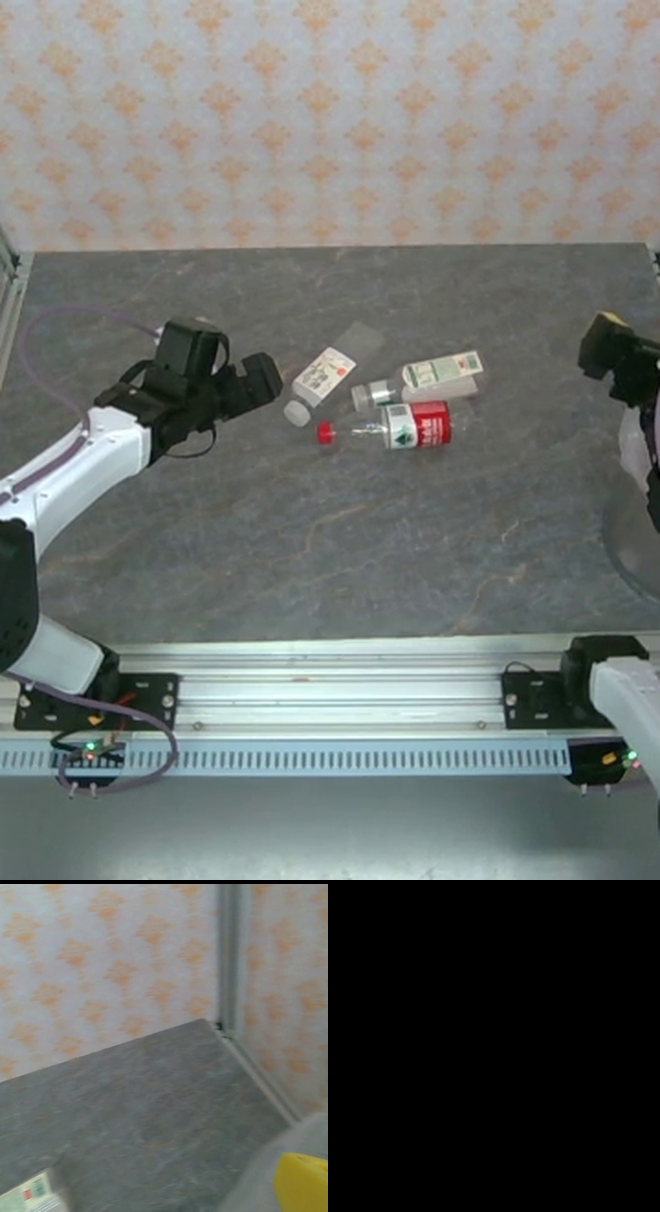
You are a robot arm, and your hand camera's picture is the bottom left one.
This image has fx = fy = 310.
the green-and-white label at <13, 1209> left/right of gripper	left
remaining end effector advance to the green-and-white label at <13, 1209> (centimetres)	19.0
